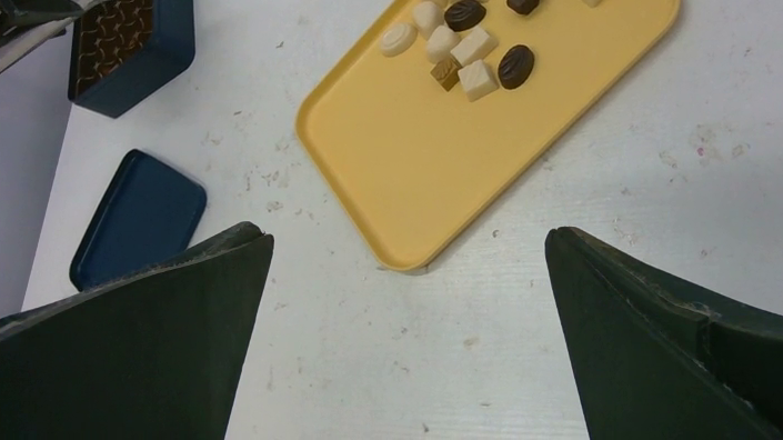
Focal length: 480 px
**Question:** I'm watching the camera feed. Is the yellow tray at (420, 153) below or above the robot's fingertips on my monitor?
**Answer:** above

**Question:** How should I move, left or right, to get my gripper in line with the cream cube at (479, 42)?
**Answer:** right

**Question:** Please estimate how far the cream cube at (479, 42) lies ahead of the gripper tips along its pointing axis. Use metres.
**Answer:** about 0.258 metres

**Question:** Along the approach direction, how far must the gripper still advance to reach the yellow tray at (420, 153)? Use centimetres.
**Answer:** about 19.7 centimetres

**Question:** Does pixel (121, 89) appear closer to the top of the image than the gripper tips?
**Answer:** yes

